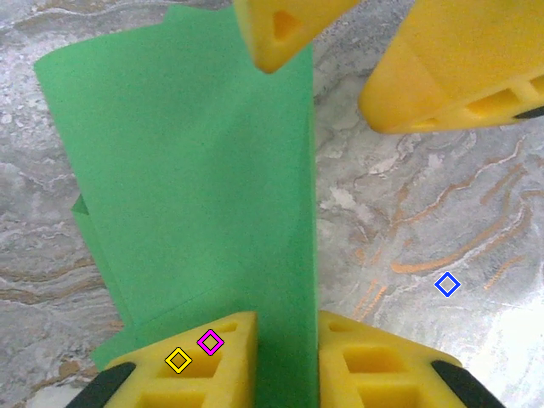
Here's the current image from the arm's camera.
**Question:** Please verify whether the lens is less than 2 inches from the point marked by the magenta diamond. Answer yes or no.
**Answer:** no

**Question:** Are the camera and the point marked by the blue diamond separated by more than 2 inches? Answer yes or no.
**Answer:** yes

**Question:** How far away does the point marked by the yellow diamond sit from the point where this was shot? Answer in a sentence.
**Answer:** That's 2.7 inches.

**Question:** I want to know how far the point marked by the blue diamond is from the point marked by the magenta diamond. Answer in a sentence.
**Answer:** The distance is about 3.0 inches.

